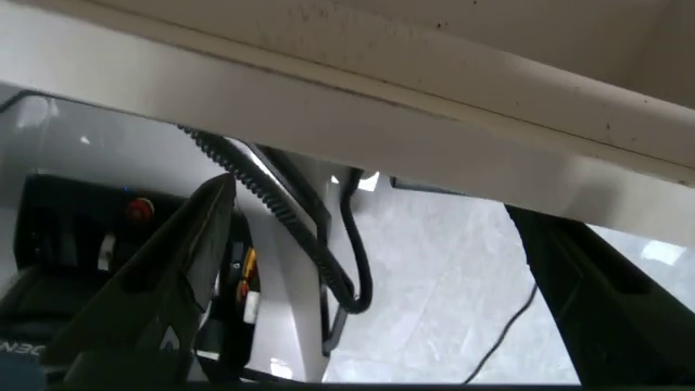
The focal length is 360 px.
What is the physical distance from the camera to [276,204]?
0.401 meters

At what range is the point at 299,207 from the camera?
42.5cm

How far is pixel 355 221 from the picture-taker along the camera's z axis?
0.701 metres

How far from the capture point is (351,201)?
68.3 cm

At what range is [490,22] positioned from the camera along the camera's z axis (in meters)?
0.236

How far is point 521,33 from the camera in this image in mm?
238

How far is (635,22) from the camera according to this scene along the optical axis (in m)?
0.237

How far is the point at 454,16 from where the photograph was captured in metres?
0.236
